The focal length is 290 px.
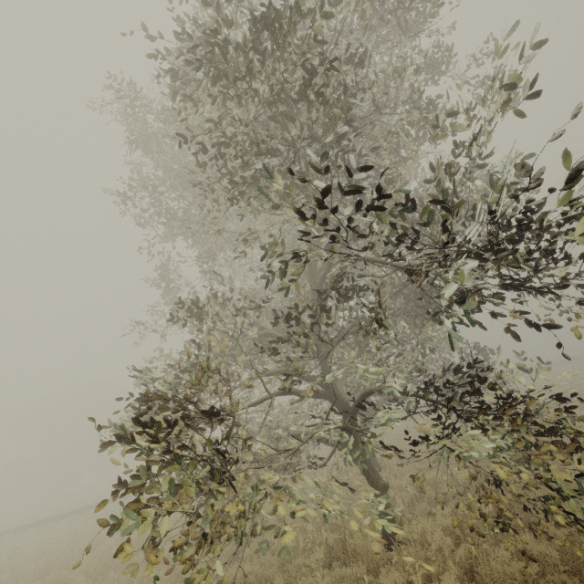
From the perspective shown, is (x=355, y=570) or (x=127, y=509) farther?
(x=355, y=570)

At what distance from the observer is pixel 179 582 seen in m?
7.27

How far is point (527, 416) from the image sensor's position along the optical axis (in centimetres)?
413

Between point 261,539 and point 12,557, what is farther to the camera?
point 12,557

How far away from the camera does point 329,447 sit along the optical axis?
20.7m

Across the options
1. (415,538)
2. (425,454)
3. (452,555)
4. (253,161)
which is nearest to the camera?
(253,161)

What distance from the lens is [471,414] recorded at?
17.8ft

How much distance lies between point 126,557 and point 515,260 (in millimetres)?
5026

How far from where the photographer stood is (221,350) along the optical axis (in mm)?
4359

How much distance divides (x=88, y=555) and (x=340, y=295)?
1564cm

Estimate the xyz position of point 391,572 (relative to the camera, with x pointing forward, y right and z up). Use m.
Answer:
(5.36, 1.84, -5.15)

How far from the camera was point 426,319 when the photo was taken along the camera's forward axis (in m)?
8.59

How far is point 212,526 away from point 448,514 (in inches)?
257

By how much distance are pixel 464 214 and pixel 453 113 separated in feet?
8.36

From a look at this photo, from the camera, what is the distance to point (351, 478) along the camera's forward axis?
39.0 feet

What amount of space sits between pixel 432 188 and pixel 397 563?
7218mm

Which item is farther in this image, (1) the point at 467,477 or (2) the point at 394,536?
(2) the point at 394,536

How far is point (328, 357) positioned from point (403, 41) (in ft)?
17.9

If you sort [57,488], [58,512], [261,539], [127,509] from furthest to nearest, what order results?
[57,488], [58,512], [261,539], [127,509]

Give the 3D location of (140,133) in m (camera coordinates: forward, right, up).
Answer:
(8.30, -4.30, 4.50)

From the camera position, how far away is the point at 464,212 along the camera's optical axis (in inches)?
88.4

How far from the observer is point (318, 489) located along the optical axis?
11508 millimetres

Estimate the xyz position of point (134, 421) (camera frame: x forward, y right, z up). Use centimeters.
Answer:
(326, -176, -144)
